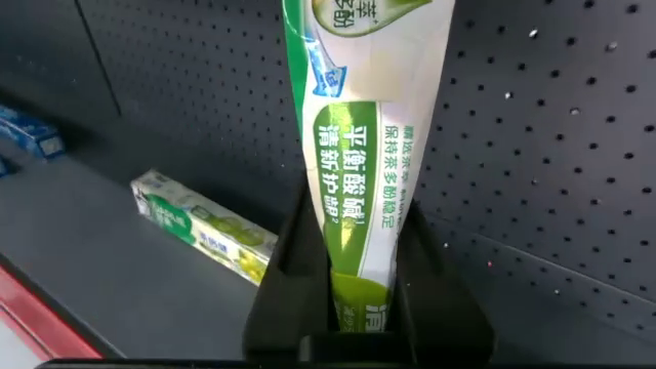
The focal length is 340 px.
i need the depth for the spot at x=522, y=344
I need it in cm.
33.0 cm
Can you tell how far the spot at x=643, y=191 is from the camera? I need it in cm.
27.5 cm
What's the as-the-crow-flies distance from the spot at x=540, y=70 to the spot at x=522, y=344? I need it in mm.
261 mm
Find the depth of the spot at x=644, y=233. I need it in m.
0.288 m
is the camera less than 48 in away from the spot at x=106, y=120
yes
